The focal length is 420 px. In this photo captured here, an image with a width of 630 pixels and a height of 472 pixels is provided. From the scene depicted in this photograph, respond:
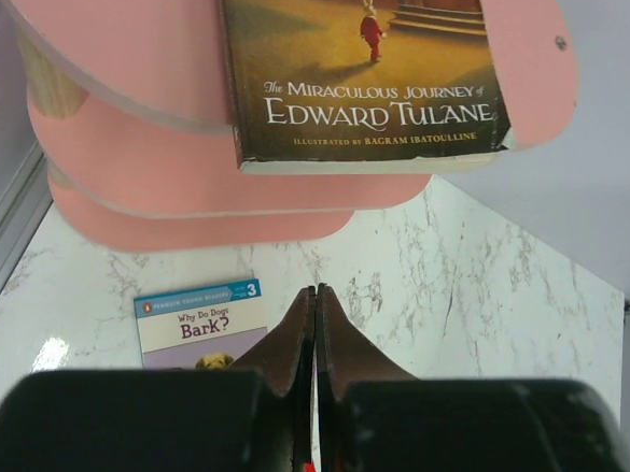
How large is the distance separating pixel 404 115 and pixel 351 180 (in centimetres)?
23.0

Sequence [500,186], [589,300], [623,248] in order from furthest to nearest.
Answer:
[589,300], [623,248], [500,186]

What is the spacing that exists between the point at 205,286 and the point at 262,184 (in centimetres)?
20.8

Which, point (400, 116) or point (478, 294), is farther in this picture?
point (478, 294)

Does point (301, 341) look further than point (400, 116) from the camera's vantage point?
No

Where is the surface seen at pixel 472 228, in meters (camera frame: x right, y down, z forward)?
(0.290, -0.014, 0.772)

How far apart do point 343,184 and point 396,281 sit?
301 millimetres

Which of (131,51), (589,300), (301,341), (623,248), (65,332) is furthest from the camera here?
(589,300)

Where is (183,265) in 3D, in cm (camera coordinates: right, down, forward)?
(-16.3, 3.6, 52.4)

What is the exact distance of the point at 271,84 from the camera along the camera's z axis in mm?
174

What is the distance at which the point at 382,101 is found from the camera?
18.8 centimetres

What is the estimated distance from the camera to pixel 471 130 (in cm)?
19.6

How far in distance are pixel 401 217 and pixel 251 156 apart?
0.561m

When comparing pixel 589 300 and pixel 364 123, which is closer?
pixel 364 123

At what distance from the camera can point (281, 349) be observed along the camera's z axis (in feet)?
0.291

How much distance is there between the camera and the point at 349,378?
2.86 inches

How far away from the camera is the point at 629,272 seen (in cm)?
87.0

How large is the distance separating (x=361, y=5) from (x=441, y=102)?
0.189 ft

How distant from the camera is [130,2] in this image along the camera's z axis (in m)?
0.182

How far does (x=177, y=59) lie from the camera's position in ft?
0.613

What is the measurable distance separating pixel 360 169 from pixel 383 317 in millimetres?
487

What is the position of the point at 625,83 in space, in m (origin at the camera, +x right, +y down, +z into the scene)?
(0.359, -0.177, 0.481)

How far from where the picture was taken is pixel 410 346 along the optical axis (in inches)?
25.79
